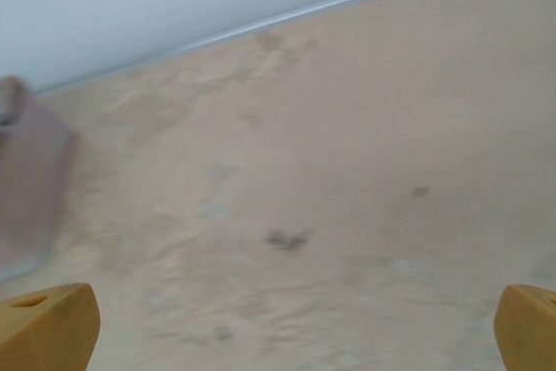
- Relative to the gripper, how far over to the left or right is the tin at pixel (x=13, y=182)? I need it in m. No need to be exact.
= left: 0.24
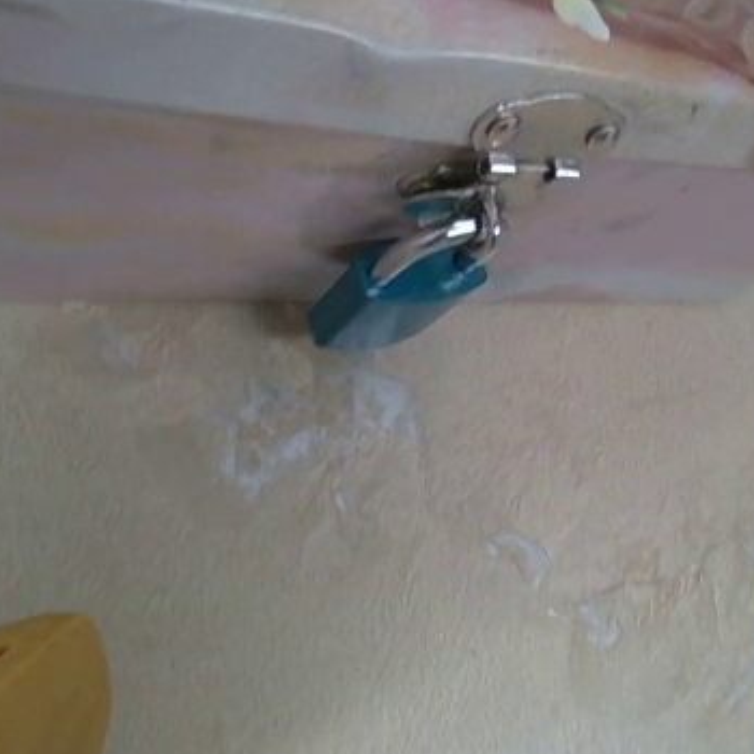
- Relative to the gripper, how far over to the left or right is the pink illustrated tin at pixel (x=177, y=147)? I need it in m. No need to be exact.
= left: 0.03
